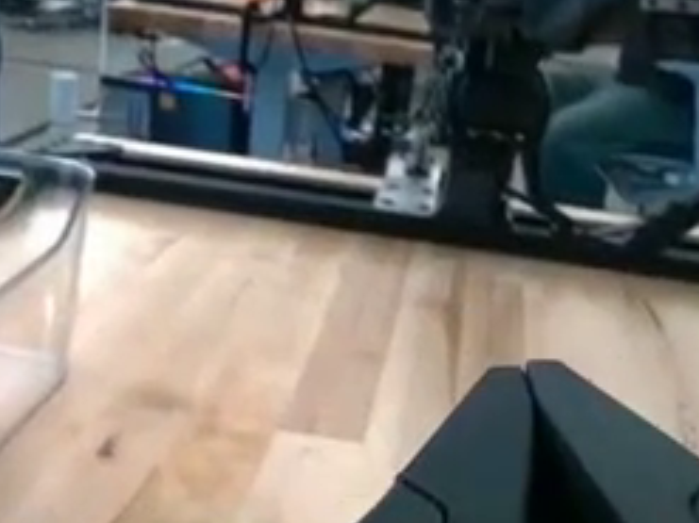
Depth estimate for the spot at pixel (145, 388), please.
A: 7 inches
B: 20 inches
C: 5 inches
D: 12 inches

B: 20 inches

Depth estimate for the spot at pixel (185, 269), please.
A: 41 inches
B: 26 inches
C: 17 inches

B: 26 inches

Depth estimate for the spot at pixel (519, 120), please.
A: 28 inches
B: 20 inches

A: 28 inches

